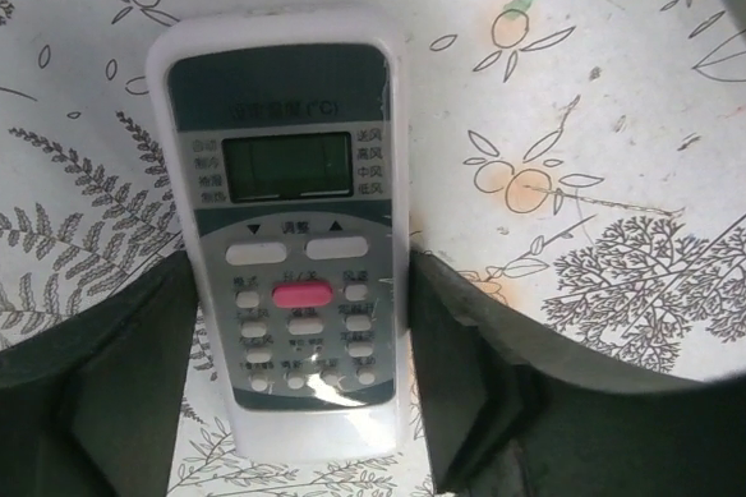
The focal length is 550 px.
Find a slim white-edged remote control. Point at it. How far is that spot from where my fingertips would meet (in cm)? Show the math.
Where the fingertips would meet: pixel (310, 265), depth ≈ 14.9 cm
Slim white-edged remote control: pixel (276, 84), depth ≈ 11.0 cm
Ahead = object depth - fingertip depth = 11.0 - 14.9 = -3.9 cm
Right of the fingertips ≈ -0.6 cm
Down from the fingertips ≈ -4.1 cm
Total distance = √(ahead² + right² + down²) = √((-3.9)² + (-0.6)² + (-4.1)²) = 5.7 cm
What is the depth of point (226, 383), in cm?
15.0
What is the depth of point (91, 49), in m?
0.12
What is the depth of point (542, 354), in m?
0.08
